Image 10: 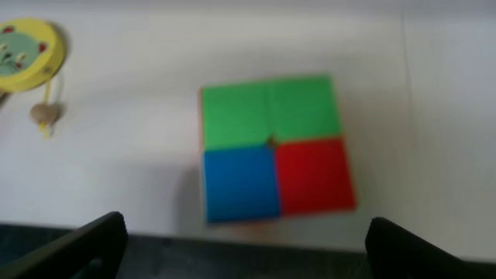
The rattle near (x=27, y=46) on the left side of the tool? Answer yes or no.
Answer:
yes
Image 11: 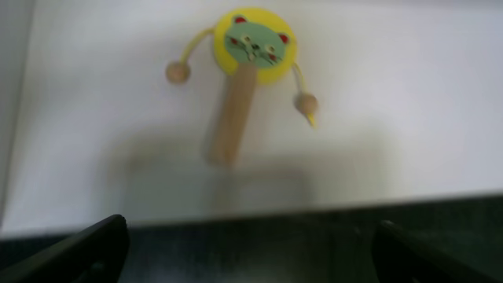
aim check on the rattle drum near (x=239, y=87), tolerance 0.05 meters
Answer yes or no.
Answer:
yes
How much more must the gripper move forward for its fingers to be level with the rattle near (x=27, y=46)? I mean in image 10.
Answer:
0.083 meters
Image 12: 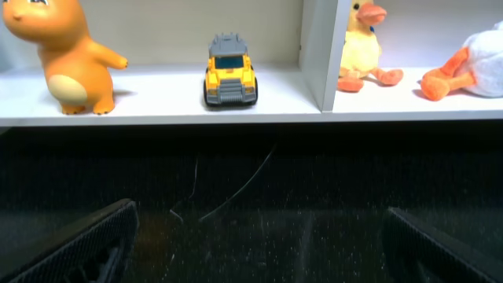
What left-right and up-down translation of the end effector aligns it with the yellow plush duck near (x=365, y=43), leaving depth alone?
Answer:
0.139 meters to the right and 0.041 meters up
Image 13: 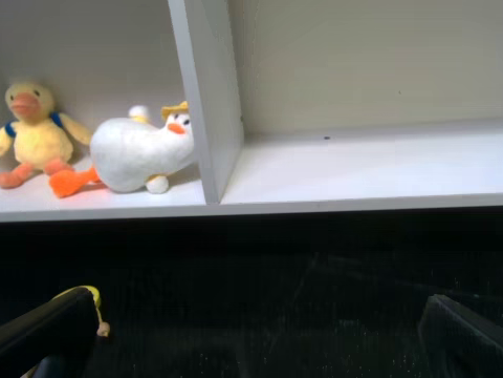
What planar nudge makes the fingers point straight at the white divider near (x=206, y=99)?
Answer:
0.052 meters to the left and 0.001 meters up
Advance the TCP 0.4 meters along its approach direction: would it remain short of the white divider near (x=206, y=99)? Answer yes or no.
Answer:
no
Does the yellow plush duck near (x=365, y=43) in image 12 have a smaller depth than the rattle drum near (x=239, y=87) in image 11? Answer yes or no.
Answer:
no
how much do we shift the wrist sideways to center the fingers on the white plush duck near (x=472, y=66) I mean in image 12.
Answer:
0.251 meters to the right
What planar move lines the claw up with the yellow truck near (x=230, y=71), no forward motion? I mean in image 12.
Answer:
0.031 meters to the left and 0.018 meters up
